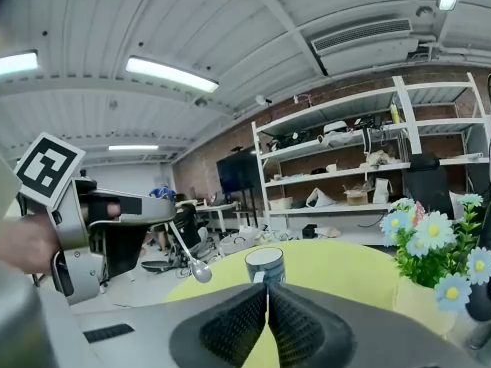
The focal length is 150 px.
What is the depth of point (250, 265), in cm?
29.6
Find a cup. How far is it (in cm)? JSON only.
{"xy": [265, 266], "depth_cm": 28.8}
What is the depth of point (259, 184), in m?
2.961
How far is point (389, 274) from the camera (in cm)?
29.9
